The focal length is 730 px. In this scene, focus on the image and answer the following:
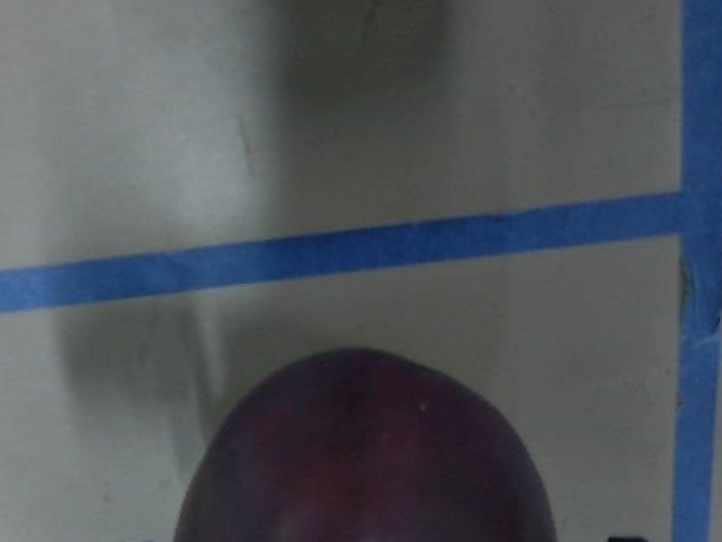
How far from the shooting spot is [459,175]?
163mm

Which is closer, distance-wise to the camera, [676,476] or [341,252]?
[341,252]

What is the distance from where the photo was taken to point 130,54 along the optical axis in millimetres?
150

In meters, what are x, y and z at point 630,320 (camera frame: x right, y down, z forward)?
(0.063, 0.012, 0.176)

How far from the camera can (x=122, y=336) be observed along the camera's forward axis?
16.6 cm

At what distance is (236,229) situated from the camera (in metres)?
0.16

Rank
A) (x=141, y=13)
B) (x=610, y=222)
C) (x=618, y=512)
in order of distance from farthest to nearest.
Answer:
(x=618, y=512) → (x=610, y=222) → (x=141, y=13)

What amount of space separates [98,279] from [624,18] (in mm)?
125

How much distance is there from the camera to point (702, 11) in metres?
0.16

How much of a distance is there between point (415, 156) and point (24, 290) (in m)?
0.09

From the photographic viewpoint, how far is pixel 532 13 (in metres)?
0.15

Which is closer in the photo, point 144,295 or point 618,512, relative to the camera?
point 144,295

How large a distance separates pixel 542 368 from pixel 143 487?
0.10m

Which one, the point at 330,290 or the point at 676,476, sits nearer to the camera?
the point at 330,290

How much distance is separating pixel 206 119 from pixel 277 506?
0.08 metres

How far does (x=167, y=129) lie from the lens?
15.5cm

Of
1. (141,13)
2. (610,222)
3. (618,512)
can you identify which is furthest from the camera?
(618,512)

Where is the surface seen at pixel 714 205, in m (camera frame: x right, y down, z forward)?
(0.079, -0.015, 0.169)

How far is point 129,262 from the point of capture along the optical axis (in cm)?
16.1

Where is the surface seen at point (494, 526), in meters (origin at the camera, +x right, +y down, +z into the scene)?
(0.025, 0.049, 0.140)

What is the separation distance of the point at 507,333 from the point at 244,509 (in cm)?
7.4

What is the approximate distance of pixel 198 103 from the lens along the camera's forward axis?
0.15 meters

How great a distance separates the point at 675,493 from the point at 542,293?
0.218 ft
